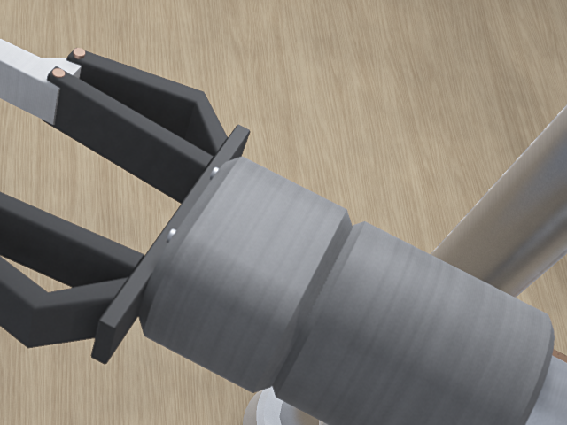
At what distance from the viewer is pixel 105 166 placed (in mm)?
760

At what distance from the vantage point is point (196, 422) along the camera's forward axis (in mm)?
686

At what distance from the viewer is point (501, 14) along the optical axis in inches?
41.96

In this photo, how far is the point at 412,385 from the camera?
301 millimetres

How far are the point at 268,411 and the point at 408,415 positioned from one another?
1.250 feet

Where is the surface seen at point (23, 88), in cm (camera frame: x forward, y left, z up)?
(36.3, 9.9, 4.7)

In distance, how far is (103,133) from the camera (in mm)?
362

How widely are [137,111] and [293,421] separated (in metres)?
0.339

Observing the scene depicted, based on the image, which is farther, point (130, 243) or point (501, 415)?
point (130, 243)

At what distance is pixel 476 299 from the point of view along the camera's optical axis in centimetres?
31.4

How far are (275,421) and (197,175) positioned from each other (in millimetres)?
359

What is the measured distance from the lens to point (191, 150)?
35.2cm

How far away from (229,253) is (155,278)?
0.083ft

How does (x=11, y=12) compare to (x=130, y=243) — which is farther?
(x=11, y=12)

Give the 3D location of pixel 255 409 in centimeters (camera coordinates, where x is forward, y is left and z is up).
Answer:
(67.8, 2.0, -14.0)

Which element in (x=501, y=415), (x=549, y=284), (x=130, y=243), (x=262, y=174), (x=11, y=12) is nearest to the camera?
(x=501, y=415)

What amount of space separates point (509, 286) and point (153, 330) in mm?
201

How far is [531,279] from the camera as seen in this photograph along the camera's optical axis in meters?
0.449

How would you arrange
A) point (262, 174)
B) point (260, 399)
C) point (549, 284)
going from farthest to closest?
1. point (549, 284)
2. point (260, 399)
3. point (262, 174)

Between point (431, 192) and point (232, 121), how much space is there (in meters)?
0.201

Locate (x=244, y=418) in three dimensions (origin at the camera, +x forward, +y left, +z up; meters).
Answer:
(0.696, 0.029, -0.150)

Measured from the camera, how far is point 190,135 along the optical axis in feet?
1.242

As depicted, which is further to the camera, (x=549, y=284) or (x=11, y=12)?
(x=549, y=284)
